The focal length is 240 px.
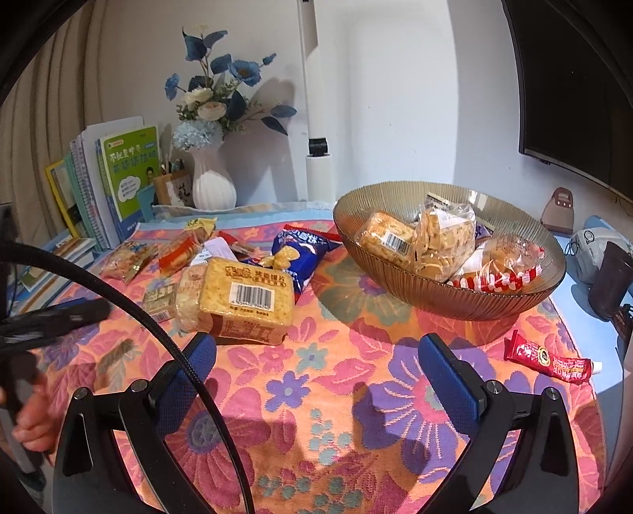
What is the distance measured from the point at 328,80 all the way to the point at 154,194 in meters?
0.50

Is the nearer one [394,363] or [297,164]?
[394,363]

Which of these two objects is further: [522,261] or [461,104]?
[461,104]

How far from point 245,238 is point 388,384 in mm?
303

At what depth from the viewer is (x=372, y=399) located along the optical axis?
0.489 ft

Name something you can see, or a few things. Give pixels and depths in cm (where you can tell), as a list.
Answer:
- ribbed amber bowl (431,297): 15.1 cm
- large yellow biscuit pack (245,301): 18.1 cm
- black cable (190,376)
- red tube (550,358)

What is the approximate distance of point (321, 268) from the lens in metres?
0.29

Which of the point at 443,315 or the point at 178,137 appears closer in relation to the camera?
the point at 443,315

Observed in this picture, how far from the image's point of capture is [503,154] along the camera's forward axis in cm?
34.5

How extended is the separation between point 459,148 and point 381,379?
1.450ft

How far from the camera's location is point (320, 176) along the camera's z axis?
1.310 ft

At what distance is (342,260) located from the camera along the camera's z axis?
11.97 inches

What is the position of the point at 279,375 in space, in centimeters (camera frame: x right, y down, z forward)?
(-2.7, 8.7, 17.5)

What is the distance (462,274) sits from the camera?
201 mm

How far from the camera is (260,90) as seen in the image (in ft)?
1.28

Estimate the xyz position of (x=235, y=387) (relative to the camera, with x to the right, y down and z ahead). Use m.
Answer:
(-0.061, 0.096, 0.165)

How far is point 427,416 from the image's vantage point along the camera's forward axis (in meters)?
0.13

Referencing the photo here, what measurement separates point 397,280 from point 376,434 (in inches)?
4.22
